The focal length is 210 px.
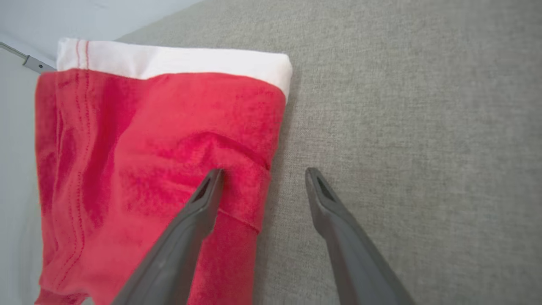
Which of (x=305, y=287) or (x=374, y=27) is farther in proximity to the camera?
(x=374, y=27)

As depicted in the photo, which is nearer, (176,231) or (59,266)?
(176,231)

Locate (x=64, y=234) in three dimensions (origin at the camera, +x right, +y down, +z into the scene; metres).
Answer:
(-0.122, 0.049, 0.119)

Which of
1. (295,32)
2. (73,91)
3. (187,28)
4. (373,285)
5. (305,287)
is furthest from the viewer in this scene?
(187,28)

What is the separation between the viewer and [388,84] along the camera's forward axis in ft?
0.359

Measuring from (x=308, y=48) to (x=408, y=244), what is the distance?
5.04 inches

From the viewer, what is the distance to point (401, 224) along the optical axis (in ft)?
0.289

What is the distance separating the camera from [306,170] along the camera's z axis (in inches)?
4.17

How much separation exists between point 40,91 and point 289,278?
0.183 m

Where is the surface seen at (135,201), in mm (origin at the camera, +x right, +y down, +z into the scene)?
(-70, 26, 109)

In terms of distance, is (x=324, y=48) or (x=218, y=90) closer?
(x=218, y=90)

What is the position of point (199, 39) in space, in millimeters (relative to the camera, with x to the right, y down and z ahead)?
(-70, -115, 209)

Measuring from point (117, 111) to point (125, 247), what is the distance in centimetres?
8.3

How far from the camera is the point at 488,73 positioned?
91 millimetres

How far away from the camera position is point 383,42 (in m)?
0.119

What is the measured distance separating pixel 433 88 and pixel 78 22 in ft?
2.671

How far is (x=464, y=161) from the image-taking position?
85 mm

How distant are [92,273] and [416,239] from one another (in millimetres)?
162

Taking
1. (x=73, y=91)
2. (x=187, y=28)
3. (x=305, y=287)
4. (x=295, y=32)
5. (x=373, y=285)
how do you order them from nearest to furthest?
(x=373, y=285), (x=305, y=287), (x=73, y=91), (x=295, y=32), (x=187, y=28)

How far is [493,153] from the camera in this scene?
8.1 cm

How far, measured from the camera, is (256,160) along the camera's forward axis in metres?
0.105

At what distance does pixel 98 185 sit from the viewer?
0.126 meters

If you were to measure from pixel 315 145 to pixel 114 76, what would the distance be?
0.132 metres
